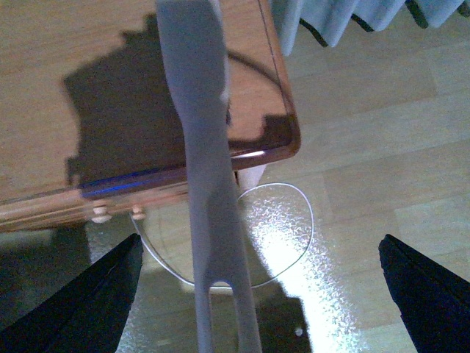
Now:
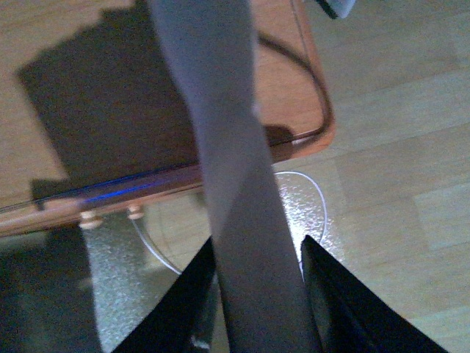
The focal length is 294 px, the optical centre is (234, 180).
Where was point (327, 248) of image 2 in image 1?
[314, 256]
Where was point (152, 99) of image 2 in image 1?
[156, 113]
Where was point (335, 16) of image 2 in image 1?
[325, 45]
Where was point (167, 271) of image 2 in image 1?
[164, 272]
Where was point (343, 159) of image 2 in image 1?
[330, 174]
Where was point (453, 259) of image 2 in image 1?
hidden
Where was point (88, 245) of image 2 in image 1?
[90, 246]
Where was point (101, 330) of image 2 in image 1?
hidden
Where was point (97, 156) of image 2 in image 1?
[113, 154]
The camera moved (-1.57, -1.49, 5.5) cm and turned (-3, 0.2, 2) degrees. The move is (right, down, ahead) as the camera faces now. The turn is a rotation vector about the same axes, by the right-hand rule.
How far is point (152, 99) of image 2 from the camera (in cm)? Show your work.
Same point in image 1: (156, 113)
Lens distortion: small
Without the rotation = (156, 113) rotated by (3, -0.2, -2) degrees = (151, 99)
Shift in x = 151 - 152 = -1 px, too small to triangulate
Depth ≈ 17.2 cm
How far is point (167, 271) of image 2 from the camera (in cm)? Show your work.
Same point in image 1: (164, 272)
Lens distortion: small
Without the rotation = (164, 272) rotated by (3, -0.2, -2) degrees = (167, 258)
Shift in y = 258 - 271 = -13 px
Pixels from centre = 258 - 180 = 78 px
Depth = (focal length × move down - pixels from centre × move ahead) / shift = (294 × (-1.49) - 78 × 5.5) / (-13) = (-438.06 - 429) / (-13) = -867.06 / (-13) = 66.7 cm
